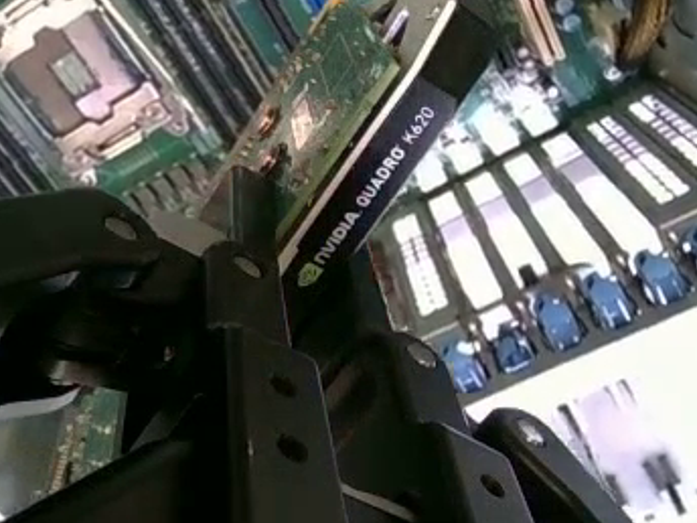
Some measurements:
Looking at this photo, would you say pixel (100,177) is nearer to the camera than pixel (550,511)?
no
How far is pixel (128,191) to pixel (108,479)? No need to be exact.
Pixel (128,191) and pixel (108,479) sit about 13 inches from each other.
Tell me the distance from the viewpoint to pixel (321,414). No need to be exact.
Pixel (321,414) appears at a camera distance of 4 inches.
Find out if pixel (104,335) is farther than 8.5 inches from the camera
no
Relative to the camera, is pixel (108,479) farther off than pixel (321,292)?
no
Check whether the distance from the camera to pixel (128,191) exceeds 10 inches.
yes
